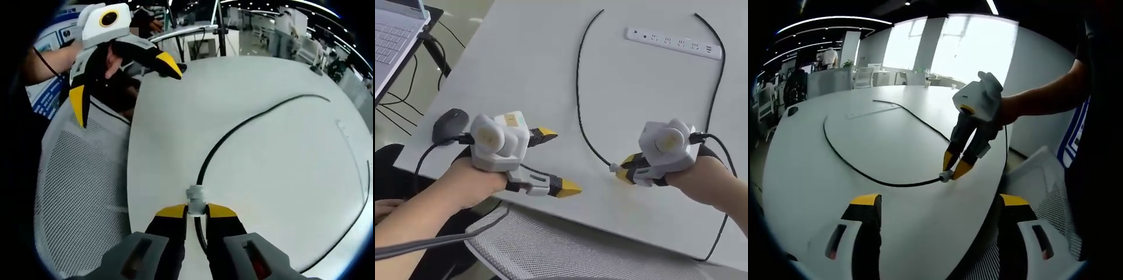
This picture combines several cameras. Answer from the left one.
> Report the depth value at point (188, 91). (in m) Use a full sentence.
Point (188, 91) is at a depth of 0.299 metres.
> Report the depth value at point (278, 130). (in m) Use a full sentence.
Point (278, 130) is at a depth of 0.197 metres.
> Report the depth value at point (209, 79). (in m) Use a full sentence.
Point (209, 79) is at a depth of 0.319 metres.
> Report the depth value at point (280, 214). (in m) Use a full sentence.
Point (280, 214) is at a depth of 0.123 metres.
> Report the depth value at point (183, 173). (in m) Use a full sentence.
Point (183, 173) is at a depth of 0.185 metres.
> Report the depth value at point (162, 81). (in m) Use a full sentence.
Point (162, 81) is at a depth of 0.356 metres.
